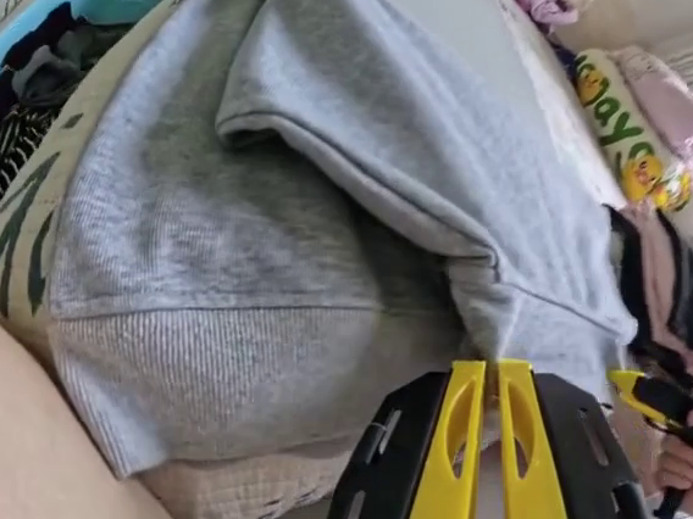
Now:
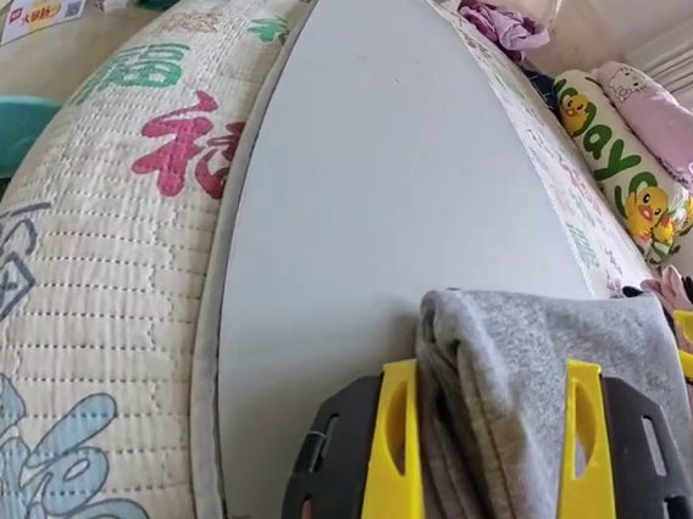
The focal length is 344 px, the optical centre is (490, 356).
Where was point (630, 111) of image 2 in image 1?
[640, 89]
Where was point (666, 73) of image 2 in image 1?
[685, 67]
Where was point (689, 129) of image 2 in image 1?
[692, 111]
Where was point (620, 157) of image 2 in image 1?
[624, 127]
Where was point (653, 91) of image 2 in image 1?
[664, 75]
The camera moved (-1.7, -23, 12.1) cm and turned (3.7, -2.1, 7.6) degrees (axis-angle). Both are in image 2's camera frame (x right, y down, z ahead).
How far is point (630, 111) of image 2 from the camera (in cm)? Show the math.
Same point in image 1: (640, 89)
Lens distortion: too large to triangulate
Depth by eye ≈ 137.2 cm
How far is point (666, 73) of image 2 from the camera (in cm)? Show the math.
Same point in image 1: (685, 67)
Lens distortion: too large to triangulate
Depth by eye ≈ 174.7 cm
